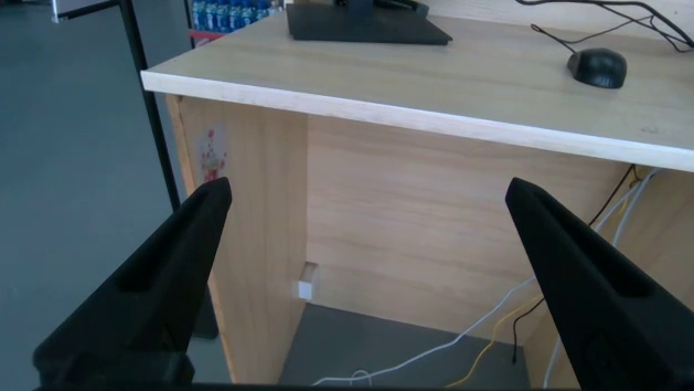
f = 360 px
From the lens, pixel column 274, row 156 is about 59.3 cm away.
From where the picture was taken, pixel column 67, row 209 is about 144.6 cm away.
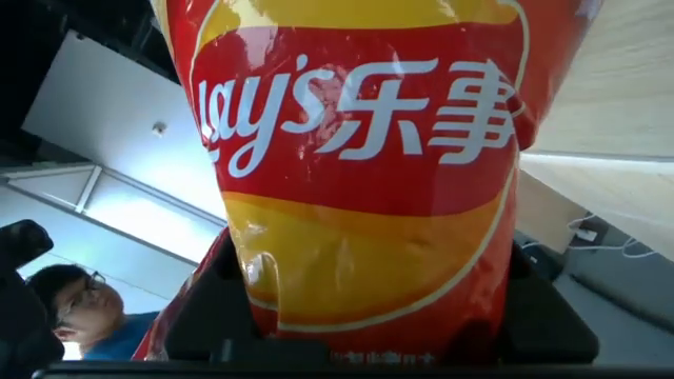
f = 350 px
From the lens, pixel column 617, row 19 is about 28.1 cm away.
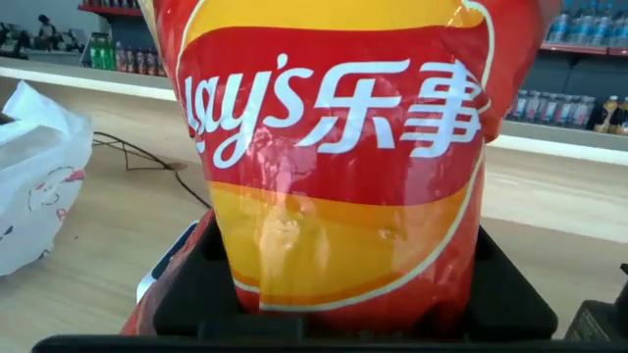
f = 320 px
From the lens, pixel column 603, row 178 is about 42.6 cm away.
